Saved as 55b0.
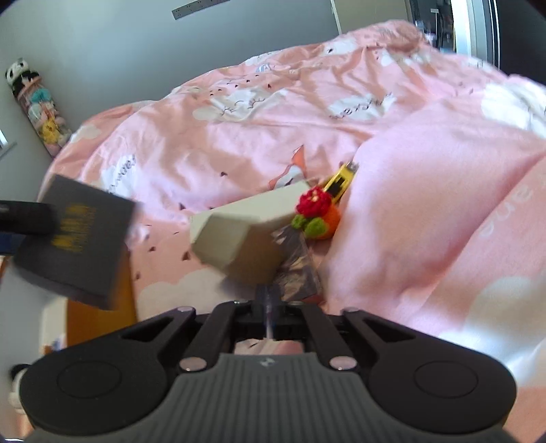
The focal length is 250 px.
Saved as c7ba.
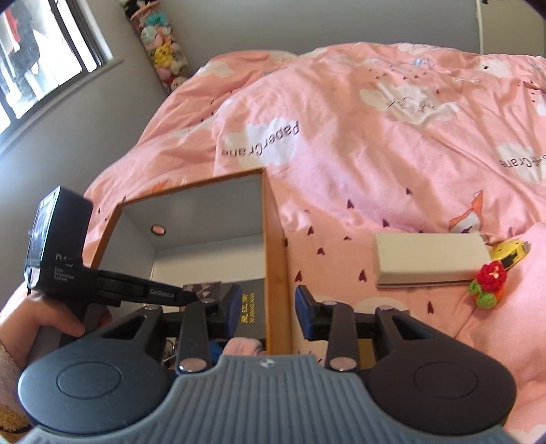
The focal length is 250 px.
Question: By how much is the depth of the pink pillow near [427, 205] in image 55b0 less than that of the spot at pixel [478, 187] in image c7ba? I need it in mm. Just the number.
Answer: 117

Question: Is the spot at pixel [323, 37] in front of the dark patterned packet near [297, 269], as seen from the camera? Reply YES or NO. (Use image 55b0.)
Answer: NO

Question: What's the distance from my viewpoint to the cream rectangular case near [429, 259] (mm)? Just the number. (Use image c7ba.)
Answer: 242

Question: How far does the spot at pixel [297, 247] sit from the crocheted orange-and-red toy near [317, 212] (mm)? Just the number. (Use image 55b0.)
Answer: 40

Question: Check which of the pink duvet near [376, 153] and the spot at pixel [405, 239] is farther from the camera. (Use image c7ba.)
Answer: pink duvet near [376, 153]

